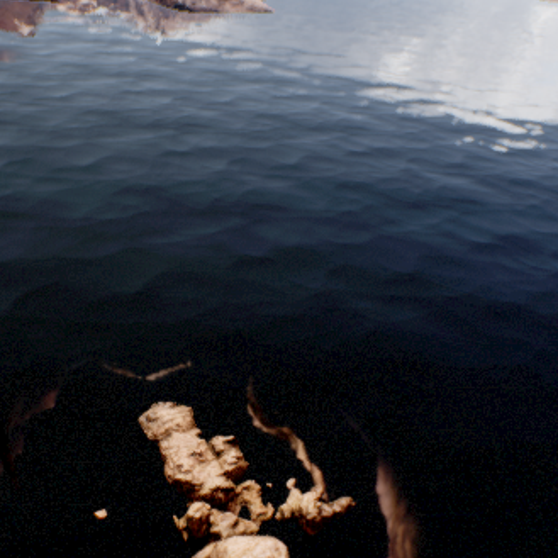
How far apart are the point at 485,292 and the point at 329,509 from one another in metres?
24.0

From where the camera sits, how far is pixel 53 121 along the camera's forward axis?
54.9 metres

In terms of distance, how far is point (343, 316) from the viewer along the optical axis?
34383mm

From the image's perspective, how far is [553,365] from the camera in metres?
34.4

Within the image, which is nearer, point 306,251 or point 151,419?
point 151,419

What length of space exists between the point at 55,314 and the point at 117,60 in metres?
62.3

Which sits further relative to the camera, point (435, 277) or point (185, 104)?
point (185, 104)

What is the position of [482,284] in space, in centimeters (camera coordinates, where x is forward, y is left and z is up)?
(4148, -1405, -63)

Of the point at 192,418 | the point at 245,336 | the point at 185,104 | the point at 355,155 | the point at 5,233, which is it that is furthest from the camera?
the point at 185,104

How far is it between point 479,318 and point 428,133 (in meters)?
41.4

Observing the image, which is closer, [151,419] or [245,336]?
[151,419]

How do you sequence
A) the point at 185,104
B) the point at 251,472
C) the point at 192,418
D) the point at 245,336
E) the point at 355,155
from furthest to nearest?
1. the point at 185,104
2. the point at 355,155
3. the point at 245,336
4. the point at 192,418
5. the point at 251,472

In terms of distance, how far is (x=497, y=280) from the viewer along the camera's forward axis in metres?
42.4

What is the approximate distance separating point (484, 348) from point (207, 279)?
56.5ft

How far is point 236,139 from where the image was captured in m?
59.3

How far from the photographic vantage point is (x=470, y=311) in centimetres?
3794

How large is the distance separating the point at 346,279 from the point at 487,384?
11.4 meters

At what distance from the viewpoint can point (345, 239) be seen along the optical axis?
143ft

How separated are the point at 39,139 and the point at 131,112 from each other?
1359 centimetres

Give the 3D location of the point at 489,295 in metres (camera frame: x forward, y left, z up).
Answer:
(40.13, -14.07, -1.42)

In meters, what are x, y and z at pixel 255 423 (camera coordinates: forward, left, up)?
(25.09, 1.15, -6.81)

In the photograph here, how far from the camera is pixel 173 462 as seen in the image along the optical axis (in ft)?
70.1

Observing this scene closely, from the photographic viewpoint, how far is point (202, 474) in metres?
21.0
